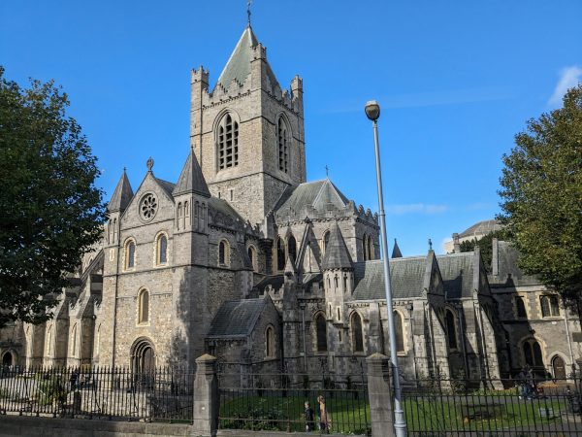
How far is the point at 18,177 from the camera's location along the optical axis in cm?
1661

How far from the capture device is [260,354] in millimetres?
27906

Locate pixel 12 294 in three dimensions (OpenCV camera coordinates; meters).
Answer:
(-10.85, 2.96, 18.31)

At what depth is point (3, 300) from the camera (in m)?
18.3

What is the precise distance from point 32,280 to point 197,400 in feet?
29.6

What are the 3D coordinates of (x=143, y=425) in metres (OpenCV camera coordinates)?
(-4.54, 6.35, 14.44)

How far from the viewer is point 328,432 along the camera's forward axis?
14008 millimetres

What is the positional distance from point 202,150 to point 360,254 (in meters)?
18.8

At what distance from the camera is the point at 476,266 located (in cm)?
3161

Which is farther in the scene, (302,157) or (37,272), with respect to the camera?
(302,157)

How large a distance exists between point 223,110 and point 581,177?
106 feet

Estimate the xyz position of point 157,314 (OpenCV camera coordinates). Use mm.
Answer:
(-8366, 5993, 29531)

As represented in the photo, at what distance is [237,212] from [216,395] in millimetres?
27752

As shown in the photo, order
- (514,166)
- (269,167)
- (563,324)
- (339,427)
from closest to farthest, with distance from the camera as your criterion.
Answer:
(339,427) → (514,166) → (563,324) → (269,167)

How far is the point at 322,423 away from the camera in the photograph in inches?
585

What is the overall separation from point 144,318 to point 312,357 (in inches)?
446

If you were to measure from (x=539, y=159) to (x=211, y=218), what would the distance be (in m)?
19.8

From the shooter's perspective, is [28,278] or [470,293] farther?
[470,293]

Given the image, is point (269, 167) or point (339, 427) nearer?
point (339, 427)

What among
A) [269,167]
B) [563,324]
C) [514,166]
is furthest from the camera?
[269,167]

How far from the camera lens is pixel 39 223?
60.7ft

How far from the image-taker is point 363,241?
127 ft

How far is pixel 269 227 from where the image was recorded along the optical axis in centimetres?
3850
